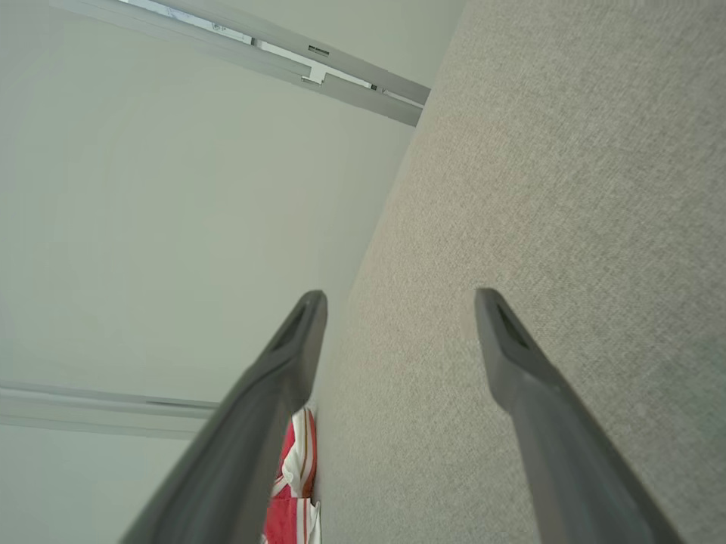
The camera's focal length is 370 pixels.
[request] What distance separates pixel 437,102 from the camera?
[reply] 36.1 cm
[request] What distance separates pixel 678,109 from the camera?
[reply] 12.7 cm
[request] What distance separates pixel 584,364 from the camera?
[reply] 15.0 cm
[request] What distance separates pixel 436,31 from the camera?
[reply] 64.3 cm
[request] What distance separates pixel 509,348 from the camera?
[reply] 8.3 cm
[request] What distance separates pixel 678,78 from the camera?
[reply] 12.8 cm
